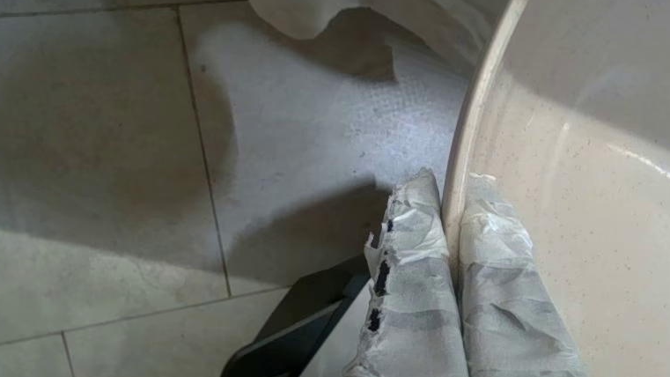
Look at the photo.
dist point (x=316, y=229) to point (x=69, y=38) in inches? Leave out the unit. 12.8
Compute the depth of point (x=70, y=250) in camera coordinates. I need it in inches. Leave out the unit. 24.9
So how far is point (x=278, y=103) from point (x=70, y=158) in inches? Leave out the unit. 8.8
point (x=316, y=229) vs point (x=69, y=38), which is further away point (x=316, y=229)
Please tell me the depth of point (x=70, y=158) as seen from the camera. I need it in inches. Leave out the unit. 24.4
